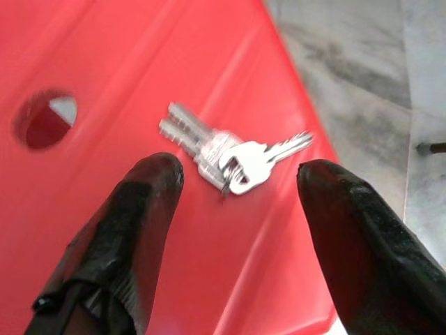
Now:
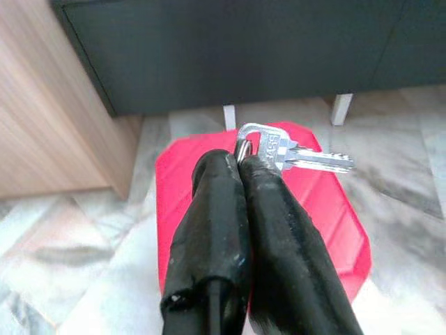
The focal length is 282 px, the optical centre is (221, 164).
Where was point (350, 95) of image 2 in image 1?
out of view
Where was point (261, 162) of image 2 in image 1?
moved
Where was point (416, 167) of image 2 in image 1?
[386, 40]
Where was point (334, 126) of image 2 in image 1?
out of view
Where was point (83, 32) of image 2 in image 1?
out of view
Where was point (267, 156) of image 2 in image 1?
moved
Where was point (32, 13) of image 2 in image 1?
out of view
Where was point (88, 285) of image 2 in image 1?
out of view
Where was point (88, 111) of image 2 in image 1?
out of view
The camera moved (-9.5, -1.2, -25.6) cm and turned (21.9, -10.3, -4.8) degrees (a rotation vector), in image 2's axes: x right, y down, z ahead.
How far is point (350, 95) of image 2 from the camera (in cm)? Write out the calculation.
Match in image 1: out of view, so can't triangulate
Estimated depth ≈ 95.6 cm
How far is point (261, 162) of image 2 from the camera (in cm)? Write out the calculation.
Match in image 1: it moved, so can't triangulate
Estimated depth ≈ 8.4 cm
